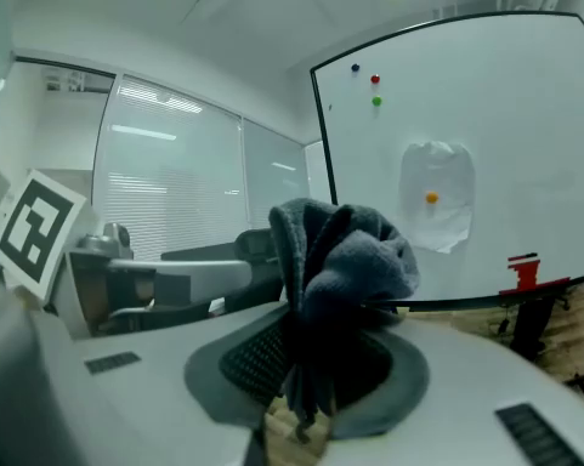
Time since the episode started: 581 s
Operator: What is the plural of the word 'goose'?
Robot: Geese
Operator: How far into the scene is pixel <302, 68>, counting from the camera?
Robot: Estimated at 91.9 in.
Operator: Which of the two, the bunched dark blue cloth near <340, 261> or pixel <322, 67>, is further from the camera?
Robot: That's pixel <322, 67>.
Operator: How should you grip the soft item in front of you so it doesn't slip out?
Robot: Pinch a thick fold firmly
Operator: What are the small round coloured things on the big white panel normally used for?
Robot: Holding paper on the board
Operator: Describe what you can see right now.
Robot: A bunched dark blue cloth is held up in front of the camera in an office-like room, with a whiteboard on the right and glass panels with blinds behind.
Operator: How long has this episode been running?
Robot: It has been running for 581 seconds.
